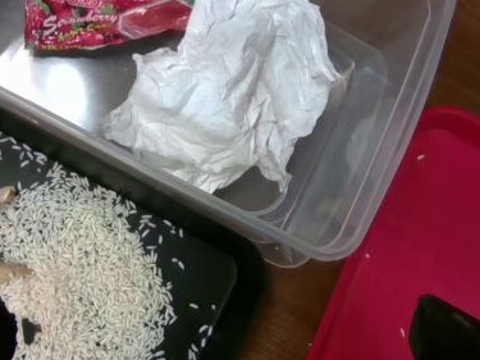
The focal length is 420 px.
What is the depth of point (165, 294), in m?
0.279
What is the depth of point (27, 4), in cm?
29.4
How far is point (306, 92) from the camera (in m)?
0.301
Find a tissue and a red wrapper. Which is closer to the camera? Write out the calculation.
Tissue: pixel (222, 105), depth ≈ 26.5 cm
Red wrapper: pixel (86, 14), depth ≈ 30.3 cm
Depths: 26.5 < 30.3
Closer: tissue
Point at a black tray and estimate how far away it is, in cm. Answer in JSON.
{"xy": [219, 283], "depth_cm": 28.6}
